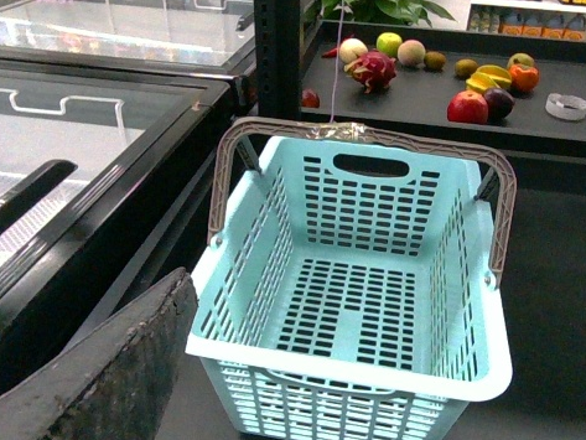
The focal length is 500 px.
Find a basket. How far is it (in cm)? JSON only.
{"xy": [349, 324], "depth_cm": 67.3}
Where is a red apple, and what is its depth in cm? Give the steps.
Pixel: (468, 107)
Edge pixels: (447, 107), (487, 107)
Span in pixels = 487 − 447 = 40 px
Actual span ≈ 9.3 cm
Distance = focal length × actual span / span in pixels = 500 × 9.3 / 40 = 116.2 cm
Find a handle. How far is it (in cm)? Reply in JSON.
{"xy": [34, 187], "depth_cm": 63.5}
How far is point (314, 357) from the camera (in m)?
0.39
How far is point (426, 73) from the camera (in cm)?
152.5
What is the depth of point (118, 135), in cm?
97.3
